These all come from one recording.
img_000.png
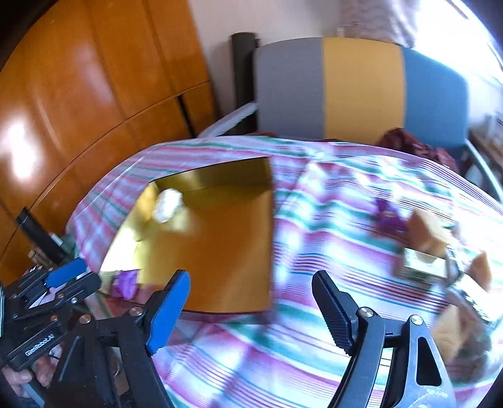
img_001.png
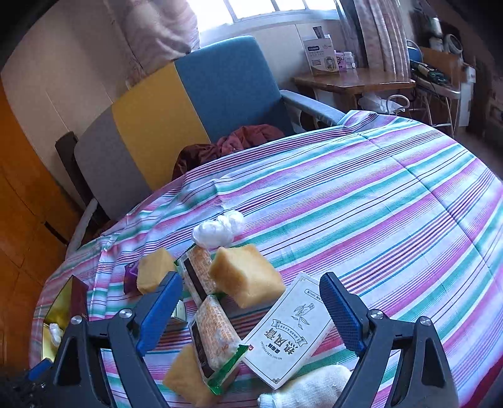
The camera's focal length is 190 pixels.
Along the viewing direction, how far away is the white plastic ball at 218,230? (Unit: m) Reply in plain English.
Depth: 0.251 m.
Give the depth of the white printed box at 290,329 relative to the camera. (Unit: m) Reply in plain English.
Somewhere near 0.136 m.
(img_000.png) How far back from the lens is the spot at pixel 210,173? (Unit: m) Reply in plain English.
I'd say 0.380 m.
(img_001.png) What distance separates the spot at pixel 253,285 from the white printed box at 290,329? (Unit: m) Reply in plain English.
Around 0.058 m.
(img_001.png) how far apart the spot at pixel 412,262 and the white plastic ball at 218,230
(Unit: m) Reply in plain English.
My estimate is 0.254 m.
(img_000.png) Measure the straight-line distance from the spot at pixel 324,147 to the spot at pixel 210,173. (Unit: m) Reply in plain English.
roughly 0.313 m
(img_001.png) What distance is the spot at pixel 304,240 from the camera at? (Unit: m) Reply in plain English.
Somewhere near 0.245 m.
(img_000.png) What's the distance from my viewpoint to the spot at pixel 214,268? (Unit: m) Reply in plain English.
Approximately 0.267 m.
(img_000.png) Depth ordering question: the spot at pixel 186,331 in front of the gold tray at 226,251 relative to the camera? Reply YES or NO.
YES
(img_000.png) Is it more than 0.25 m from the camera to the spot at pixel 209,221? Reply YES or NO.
YES
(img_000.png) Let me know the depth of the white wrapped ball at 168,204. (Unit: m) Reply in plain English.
Around 0.348 m.
